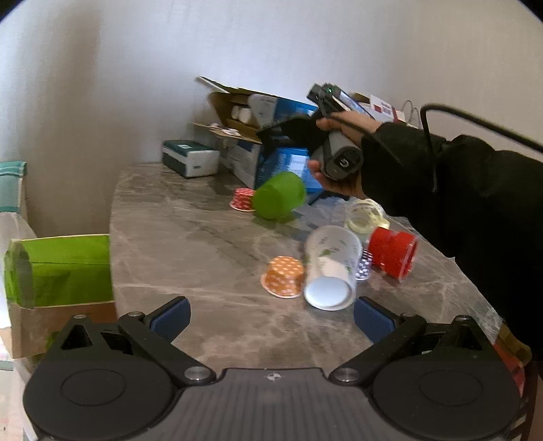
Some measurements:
> How much does the white leaf-print paper cup near [331, 269] measure along its longest side?
10.1 cm
> Tell me the distance from the viewpoint to the green box.
25.6 cm
> Looking at the white leaf-print paper cup near [331, 269], how wide is it?
5.8 cm
> For this image, determine the depth of the white leaf-print paper cup near [331, 269].
25.2 cm
> How far off is the red cup near [393, 252] from whoever took this picture?
32.6 cm
